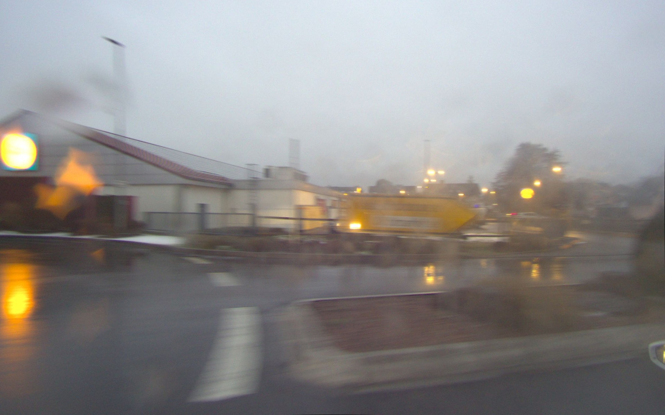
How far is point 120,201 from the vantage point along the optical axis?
15.4m

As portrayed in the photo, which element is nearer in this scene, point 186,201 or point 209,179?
point 186,201

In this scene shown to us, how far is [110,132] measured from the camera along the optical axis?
1499 cm

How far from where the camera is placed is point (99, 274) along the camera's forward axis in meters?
15.8

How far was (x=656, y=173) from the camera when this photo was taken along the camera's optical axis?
27032 millimetres

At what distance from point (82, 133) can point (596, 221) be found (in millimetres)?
40526

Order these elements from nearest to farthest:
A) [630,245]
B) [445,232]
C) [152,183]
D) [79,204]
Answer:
[445,232] < [630,245] < [79,204] < [152,183]

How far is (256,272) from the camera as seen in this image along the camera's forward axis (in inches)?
445

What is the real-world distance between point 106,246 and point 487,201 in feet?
51.5

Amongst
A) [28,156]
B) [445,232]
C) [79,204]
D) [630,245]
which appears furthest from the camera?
[28,156]

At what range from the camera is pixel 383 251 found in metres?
11.7

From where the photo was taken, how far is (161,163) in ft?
73.8

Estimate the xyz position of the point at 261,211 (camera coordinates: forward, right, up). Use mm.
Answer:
(27021, -5825, -99)

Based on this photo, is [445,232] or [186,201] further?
[186,201]

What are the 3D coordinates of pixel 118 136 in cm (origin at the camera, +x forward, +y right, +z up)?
(1523, -965, 317)

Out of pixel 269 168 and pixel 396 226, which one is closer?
pixel 396 226

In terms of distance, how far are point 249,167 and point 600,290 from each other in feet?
79.6

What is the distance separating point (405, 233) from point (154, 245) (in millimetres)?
11248

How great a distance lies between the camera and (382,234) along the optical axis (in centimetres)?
441

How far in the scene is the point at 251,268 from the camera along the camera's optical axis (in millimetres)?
11228

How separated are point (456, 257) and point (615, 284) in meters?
6.02

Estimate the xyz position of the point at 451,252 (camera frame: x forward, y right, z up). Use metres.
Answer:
(12.52, 4.27, -1.49)

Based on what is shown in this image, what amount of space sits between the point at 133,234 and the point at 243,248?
7.28 meters
